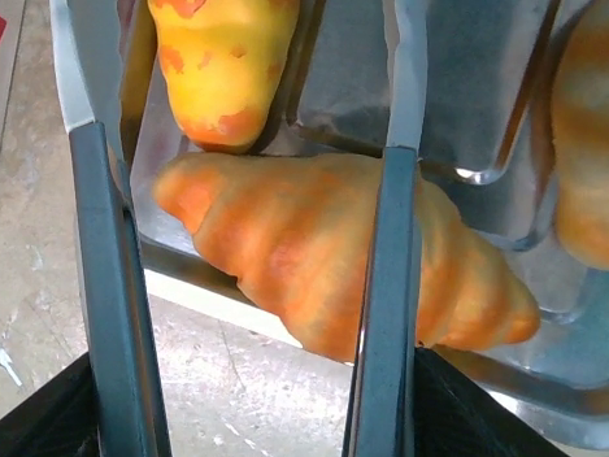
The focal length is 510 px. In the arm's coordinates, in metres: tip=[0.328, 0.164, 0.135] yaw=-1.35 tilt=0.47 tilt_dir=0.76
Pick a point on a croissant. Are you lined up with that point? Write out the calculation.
Croissant: at (329, 270)
Where the gripper would land: (314, 287)
Gap right in the image ≈ 0.004 m
Gap up in the image ≈ 0.006 m
Image right, in the arm's axes = (cos(yaw), sin(yaw)) = (cos(-1.35), sin(-1.35)) = (0.219, -0.976)
Image up, in the arm's axes = (-sin(yaw), cos(yaw)) = (0.976, 0.219)
Move = gap right × image right + gap up × image up = 0.004 × (0.219, -0.976) + 0.006 × (0.976, 0.219) = (0.007, -0.003) m
Target = tip + move = (0.328, 0.164) + (0.007, -0.003) = (0.335, 0.161) m
Length of the move = √(0.007² + (-0.003)²) = 0.008 m
Lined up (within 0.02 m)? 0.008 < 0.02, so yes
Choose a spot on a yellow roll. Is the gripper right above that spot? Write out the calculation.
Yellow roll: at (218, 11)
Where the gripper would land: (314, 287)
Gap right in the image ≈ -0.038 m
Gap up in the image ≈ 0.095 m
Image right, in the arm's axes = (cos(yaw), sin(yaw)) = (cos(-1.35), sin(-1.35)) = (0.219, -0.976)
Image up, in the arm's axes = (-sin(yaw), cos(yaw)) = (0.976, 0.219)
Move = gap right × image right + gap up × image up = -0.038 × (0.219, -0.976) + 0.095 × (0.976, 0.219) = (0.084, 0.058) m
Target = tip + move = (0.328, 0.164) + (0.084, 0.058) = (0.412, 0.222) m
Length of the move = √(0.084² + 0.058²) = 0.102 m
Lined up (within 0.02 m)? 0.102 ≥ 0.02, so no
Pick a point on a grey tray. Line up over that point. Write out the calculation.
Grey tray: at (562, 413)
Where the gripper would land: (314, 287)
Gap right in the image ≈ 0.087 m
Gap up in the image ≈ -0.059 m
Image right, in the arm's axes = (cos(yaw), sin(yaw)) = (cos(-1.35), sin(-1.35)) = (0.219, -0.976)
Image up, in the arm's axes = (-sin(yaw), cos(yaw)) = (0.976, 0.219)
Move = gap right × image right + gap up × image up = 0.087 × (0.219, -0.976) + (-0.059) × (0.976, 0.219) = (-0.039, -0.098) m
Target = tip + move = (0.328, 0.164) + (-0.039, -0.098) = (0.289, 0.066) m
Length of the move = √((-0.039)² + (-0.098)²) = 0.105 m
Already lined up (within 0.02 m)? 0.105 ≥ 0.02, so no
